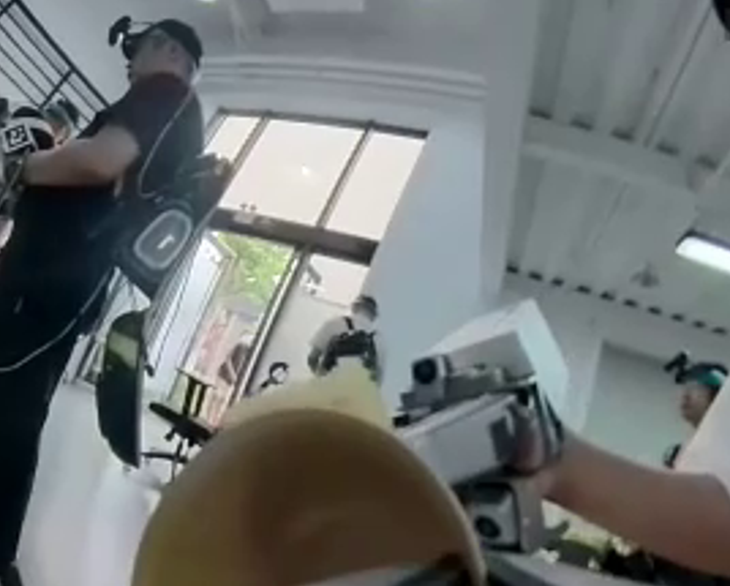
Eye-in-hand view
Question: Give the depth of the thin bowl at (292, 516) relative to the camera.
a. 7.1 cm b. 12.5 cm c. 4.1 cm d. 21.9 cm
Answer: b

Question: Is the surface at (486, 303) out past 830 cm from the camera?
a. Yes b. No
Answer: b

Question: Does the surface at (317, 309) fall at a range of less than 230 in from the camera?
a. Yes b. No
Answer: a

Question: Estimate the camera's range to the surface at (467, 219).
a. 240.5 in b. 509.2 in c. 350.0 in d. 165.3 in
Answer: d

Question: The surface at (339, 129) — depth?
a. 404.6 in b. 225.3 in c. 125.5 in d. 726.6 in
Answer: b

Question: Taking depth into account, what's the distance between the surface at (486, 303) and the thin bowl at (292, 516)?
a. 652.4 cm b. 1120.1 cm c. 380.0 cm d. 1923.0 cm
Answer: c

